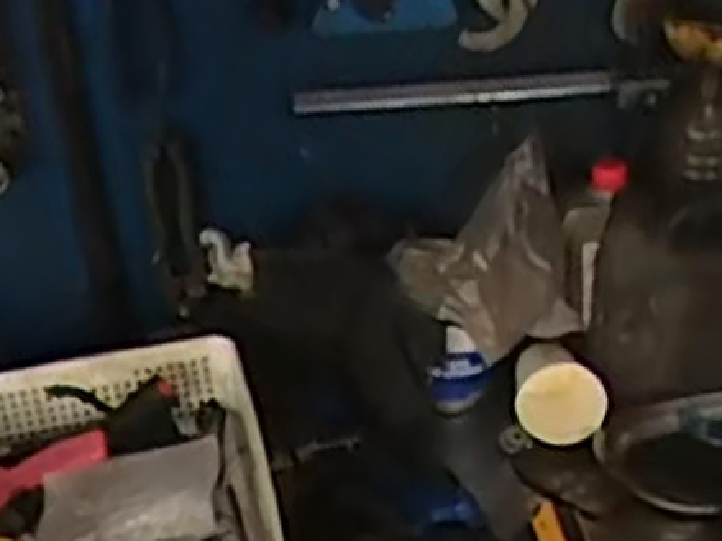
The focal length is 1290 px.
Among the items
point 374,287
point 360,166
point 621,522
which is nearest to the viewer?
point 621,522

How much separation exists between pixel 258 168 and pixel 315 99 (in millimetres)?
80

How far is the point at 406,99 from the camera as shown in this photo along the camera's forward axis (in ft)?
3.63

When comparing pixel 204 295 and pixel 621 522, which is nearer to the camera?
pixel 621 522

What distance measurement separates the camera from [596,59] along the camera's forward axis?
1110 millimetres

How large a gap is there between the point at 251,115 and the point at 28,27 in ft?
0.65

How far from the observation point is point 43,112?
3.474 ft

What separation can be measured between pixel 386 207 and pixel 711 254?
0.33 m

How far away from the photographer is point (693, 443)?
1.06m

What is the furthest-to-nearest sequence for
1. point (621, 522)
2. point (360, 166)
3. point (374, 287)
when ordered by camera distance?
point (360, 166) > point (374, 287) > point (621, 522)

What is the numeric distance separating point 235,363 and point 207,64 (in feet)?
0.83

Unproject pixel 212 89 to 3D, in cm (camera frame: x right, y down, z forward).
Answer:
(-12.6, -15.3, 109.3)

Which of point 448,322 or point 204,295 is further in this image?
point 204,295

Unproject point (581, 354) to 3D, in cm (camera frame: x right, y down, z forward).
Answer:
(18.3, 7.0, 107.3)

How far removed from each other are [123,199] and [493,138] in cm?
32.8

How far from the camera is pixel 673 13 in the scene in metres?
1.04

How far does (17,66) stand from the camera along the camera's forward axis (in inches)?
40.85

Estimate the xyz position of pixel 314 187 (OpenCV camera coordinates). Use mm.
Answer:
(-42, -74, 1149)

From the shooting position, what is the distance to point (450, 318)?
1.03 meters

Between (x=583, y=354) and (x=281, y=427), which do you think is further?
(x=281, y=427)

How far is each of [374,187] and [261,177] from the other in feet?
0.43

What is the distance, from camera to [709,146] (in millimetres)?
1076

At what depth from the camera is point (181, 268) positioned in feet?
3.75
